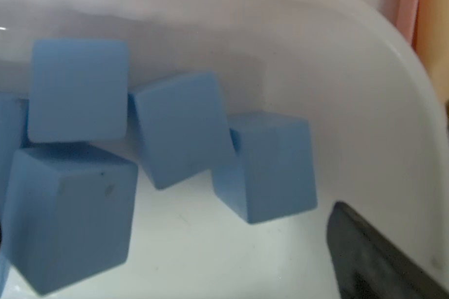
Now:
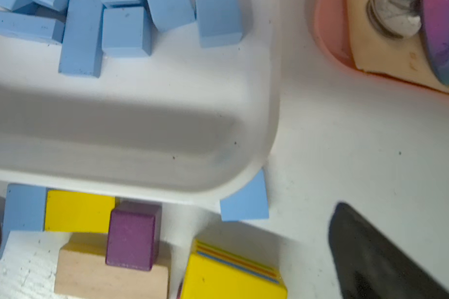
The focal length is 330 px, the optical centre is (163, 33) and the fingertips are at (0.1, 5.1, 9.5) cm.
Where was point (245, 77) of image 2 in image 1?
[284, 238]
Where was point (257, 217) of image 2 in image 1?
out of view
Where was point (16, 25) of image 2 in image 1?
out of view
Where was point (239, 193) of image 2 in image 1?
out of view
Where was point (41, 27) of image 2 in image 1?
out of view
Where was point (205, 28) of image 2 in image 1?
[258, 202]
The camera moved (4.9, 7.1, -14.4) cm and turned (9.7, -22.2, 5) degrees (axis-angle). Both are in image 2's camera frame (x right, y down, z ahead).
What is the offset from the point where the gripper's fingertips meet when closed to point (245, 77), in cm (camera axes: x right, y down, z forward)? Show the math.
In image 1: (284, 238)
Lens distortion: small
Without the rotation = (284, 238) rotated by (-9.7, 22.2, -5) degrees = (537, 388)
Parallax in y = 388 - 77 = 311 px
Pixels from centre = 388 - 33 = 355 px
Depth = (focal length * move down - pixels from centre * move ahead) / parallax = (330 * 7.1 - 355 * (-14.4)) / 311 = (2343 - (-5112)) / 311 = 7455 / 311 = 24.0 cm
Right of the camera ≈ 5.9 cm
Down from the camera ≈ 3.0 cm
Offset = (right, down, depth) - fingertips = (5.9, 3.0, 24.0) - (0.1, 5.1, 9.5) = (5.8, -2.1, 14.5) cm
Between the fingers? no
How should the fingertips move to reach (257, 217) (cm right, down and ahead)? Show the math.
In image 1: out of view, so can't triangulate
Estimated depth ≈ 21.0 cm
Right of the camera ≈ 5.9 cm
Down from the camera ≈ 11.0 cm
Offset = (right, down, depth) - fingertips = (5.9, 11.0, 21.0) - (0.1, 5.1, 9.5) = (5.8, 5.9, 11.5) cm
Between the fingers? no
